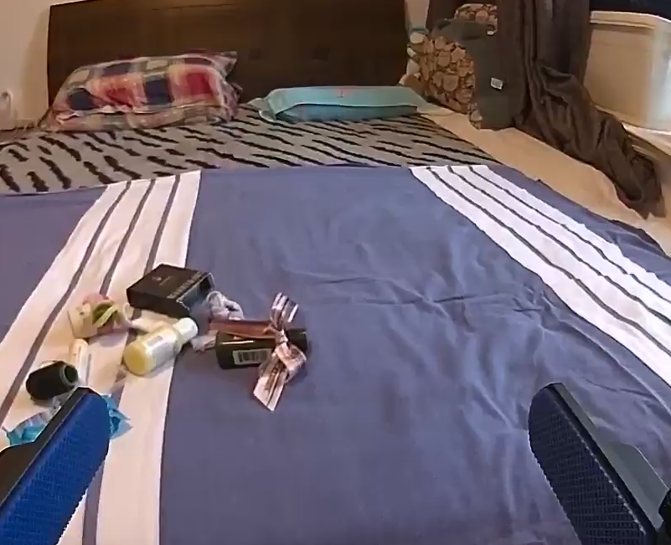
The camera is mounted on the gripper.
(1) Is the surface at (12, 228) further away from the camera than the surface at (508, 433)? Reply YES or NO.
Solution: YES
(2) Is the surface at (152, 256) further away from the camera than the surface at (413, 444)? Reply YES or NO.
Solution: YES
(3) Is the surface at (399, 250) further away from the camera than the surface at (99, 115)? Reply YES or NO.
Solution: NO
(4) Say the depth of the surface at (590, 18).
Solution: 50.5 inches
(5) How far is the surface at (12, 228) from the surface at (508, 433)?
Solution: 32.5 inches
